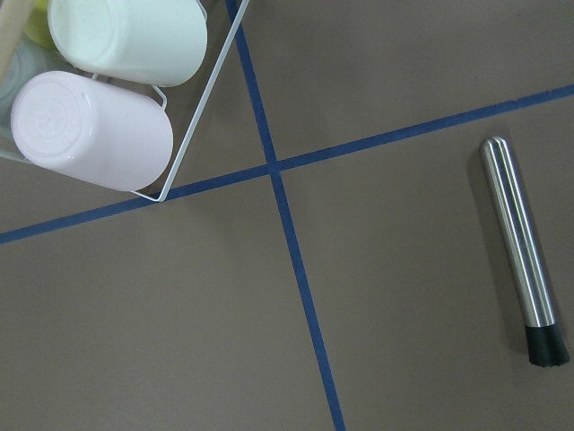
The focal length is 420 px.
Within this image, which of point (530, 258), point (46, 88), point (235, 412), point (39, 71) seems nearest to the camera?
point (46, 88)

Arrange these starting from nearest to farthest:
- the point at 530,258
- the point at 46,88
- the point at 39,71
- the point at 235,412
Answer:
the point at 46,88 < the point at 39,71 < the point at 530,258 < the point at 235,412

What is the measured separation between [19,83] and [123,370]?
0.887ft

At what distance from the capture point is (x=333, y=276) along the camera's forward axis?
1.288 ft

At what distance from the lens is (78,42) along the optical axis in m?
0.25

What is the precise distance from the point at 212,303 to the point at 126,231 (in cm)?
10.7

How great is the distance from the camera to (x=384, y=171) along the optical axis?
39.2cm

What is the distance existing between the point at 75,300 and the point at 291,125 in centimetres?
26.6

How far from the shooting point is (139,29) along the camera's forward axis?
0.25m

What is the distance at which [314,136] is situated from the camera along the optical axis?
0.40 metres

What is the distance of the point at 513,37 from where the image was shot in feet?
1.27

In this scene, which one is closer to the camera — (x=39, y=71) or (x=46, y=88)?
(x=46, y=88)

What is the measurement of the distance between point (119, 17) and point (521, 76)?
1.143ft

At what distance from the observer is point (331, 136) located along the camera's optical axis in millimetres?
394

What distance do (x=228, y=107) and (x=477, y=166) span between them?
0.790 ft

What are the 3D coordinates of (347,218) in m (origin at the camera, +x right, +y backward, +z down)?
(0.057, -0.393, 0.001)

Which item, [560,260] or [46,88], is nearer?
[46,88]

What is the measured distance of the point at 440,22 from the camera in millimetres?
391

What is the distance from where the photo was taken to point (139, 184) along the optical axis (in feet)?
0.99

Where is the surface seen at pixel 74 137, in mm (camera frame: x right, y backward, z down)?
(-120, -236, -45)

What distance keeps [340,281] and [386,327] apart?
60 mm

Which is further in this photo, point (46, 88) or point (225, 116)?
point (225, 116)

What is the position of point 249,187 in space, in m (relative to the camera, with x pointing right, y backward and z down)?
(-0.036, -0.396, -0.029)
